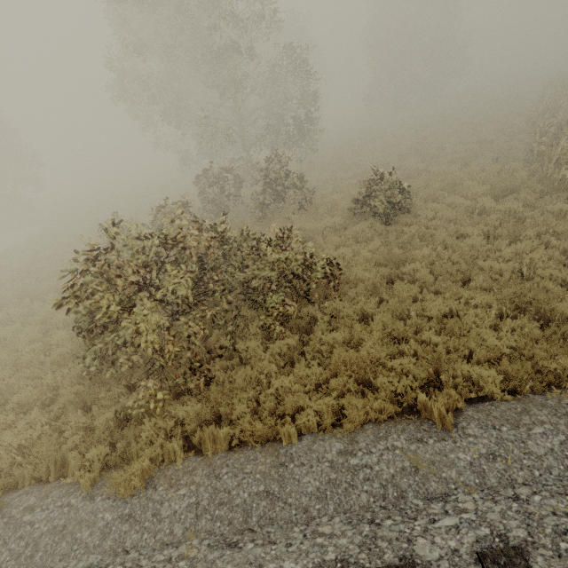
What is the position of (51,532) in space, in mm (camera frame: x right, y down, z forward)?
(-3301, 3540, 4039)

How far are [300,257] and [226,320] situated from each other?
262 centimetres

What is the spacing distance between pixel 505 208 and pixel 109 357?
488 inches

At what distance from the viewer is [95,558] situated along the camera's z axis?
3656 millimetres

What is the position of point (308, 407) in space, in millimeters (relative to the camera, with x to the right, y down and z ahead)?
(442, 2241, 5141)

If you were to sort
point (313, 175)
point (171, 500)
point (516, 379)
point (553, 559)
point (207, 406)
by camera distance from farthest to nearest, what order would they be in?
point (313, 175) → point (207, 406) → point (516, 379) → point (171, 500) → point (553, 559)

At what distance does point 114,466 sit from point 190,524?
2378 millimetres

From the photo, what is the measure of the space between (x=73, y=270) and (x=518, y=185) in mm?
14444

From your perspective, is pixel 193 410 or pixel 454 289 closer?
pixel 193 410

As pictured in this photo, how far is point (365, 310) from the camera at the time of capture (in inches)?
277

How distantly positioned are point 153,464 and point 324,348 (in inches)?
146

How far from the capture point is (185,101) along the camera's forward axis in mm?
21156

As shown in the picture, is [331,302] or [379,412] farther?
[331,302]

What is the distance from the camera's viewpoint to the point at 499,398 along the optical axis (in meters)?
4.38

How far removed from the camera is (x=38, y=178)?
3347 cm

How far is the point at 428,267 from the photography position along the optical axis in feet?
26.2

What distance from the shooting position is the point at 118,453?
527 centimetres

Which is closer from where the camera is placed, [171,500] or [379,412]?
[171,500]

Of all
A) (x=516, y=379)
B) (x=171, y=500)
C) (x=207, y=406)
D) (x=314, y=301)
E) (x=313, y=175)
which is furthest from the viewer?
(x=313, y=175)

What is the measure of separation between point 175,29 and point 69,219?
752 inches

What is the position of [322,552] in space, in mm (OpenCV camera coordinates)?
(427, 2971, 3143)

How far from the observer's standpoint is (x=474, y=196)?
10930 mm
